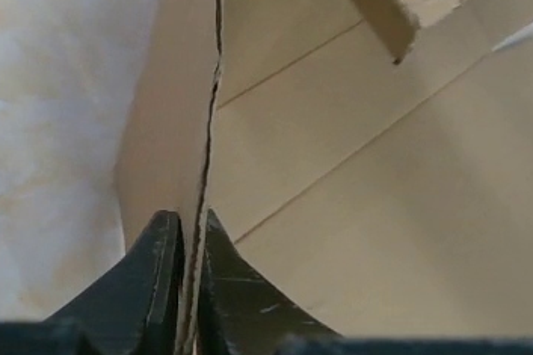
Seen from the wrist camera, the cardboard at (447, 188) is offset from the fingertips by 5.9 inches right.
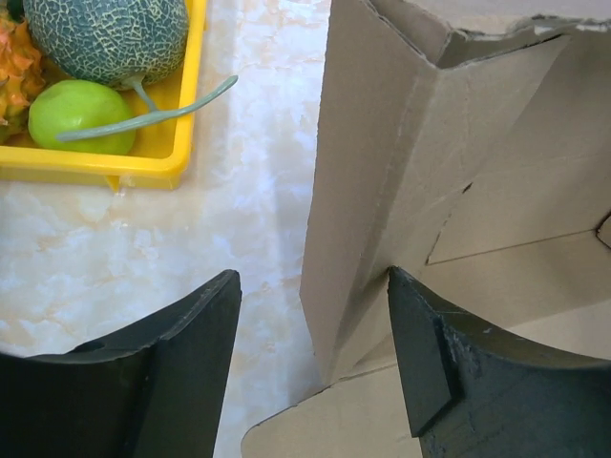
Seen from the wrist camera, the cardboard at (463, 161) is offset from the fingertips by 1.9 inches right.
